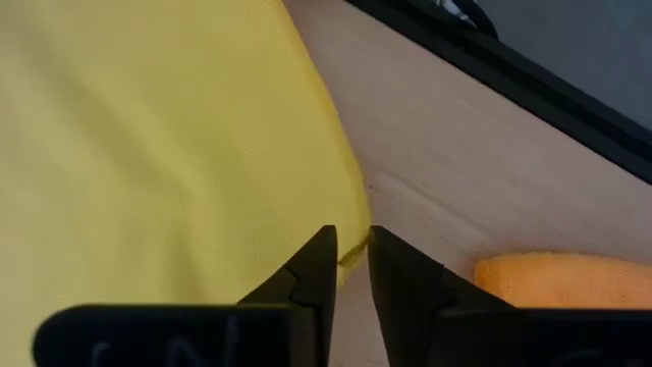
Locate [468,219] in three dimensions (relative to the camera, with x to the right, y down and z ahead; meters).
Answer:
(0.056, 0.013, 0.132)

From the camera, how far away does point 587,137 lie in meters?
0.13

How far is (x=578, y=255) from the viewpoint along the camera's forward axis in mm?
131

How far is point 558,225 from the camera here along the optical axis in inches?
5.22

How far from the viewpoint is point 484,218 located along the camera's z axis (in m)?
0.13

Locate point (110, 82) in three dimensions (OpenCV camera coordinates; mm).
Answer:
(-91, -44, 136)

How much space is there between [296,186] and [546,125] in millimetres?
106

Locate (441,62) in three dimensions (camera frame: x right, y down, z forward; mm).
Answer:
(47, -51, 136)

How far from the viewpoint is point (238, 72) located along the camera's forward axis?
0.14 metres

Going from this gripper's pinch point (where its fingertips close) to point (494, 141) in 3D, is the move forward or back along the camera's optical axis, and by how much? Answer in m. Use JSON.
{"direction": "forward", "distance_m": 0.025}

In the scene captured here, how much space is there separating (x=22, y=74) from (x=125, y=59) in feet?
0.14

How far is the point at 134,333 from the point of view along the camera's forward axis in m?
0.03

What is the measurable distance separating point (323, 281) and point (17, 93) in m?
0.15

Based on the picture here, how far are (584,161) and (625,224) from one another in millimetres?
30

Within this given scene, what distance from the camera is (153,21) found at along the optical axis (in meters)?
0.14

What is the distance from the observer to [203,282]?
0.13 m

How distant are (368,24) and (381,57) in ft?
0.05

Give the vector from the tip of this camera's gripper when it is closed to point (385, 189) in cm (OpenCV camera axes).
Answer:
(1.3, -1.8, 2.3)

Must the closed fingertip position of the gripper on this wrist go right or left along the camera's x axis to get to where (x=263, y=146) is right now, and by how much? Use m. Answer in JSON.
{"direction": "left", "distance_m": 0.037}

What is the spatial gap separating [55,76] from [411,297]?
0.532 feet

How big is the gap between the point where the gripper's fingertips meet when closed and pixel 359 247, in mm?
22

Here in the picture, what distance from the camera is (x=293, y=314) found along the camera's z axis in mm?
35
